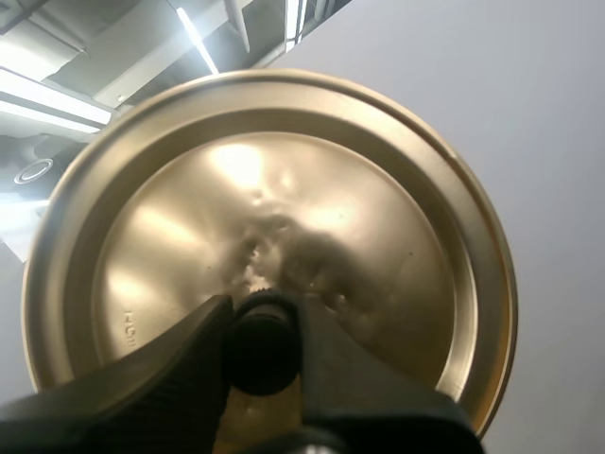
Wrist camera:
> Report the depth value at the spot at (419, 68).
A) 265 millimetres
B) 401 millimetres
B
> What's the camera depth reading for the spot at (324, 42)?
A) 810 millimetres
B) 394 millimetres
B
> the spot at (491, 146) further than 200 millimetres from cam
A) No
B) Yes
B
